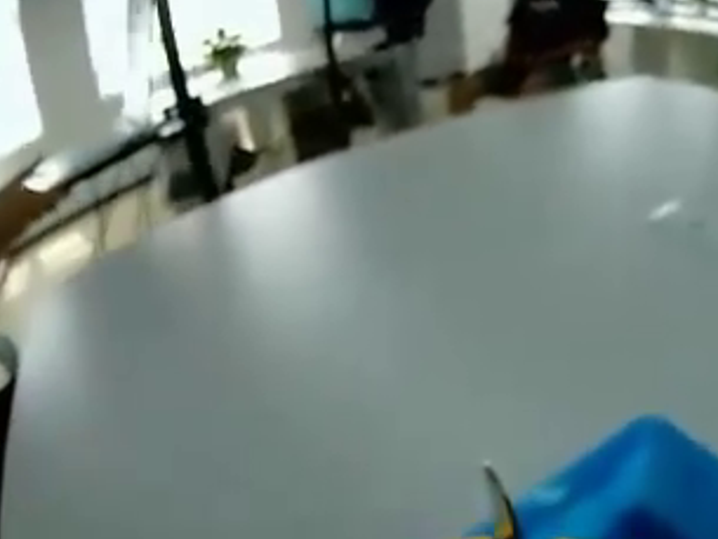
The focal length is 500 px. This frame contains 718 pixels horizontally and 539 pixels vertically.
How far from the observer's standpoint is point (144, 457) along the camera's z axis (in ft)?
0.928

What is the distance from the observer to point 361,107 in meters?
2.143

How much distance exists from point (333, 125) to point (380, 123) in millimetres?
289

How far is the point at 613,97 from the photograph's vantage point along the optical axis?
73.7 cm

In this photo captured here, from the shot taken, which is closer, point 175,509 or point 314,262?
point 175,509

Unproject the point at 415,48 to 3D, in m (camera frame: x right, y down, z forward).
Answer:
(0.199, -0.991, 2.090)

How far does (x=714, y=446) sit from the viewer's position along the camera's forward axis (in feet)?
0.602

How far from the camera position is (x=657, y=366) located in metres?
0.239

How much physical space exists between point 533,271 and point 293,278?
19.8 cm

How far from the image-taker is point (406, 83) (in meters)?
2.101

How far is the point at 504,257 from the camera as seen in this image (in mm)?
373

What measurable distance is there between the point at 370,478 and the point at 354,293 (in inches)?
6.67

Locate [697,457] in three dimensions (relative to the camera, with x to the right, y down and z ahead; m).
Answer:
(0.112, 0.066, 0.132)

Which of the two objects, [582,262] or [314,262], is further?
[314,262]

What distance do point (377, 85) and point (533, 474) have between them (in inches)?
81.52

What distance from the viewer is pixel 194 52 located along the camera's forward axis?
10.616ft

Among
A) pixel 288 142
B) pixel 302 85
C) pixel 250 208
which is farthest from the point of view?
pixel 288 142

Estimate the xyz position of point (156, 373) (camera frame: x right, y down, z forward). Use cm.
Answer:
(-16.0, 7.4, 35.7)

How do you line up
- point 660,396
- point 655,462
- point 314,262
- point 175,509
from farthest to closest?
1. point 314,262
2. point 175,509
3. point 660,396
4. point 655,462

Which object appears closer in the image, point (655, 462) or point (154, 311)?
point (655, 462)

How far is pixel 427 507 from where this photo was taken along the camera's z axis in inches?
8.27

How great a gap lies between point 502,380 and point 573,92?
0.715m

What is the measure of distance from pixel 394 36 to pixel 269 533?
217.4 cm
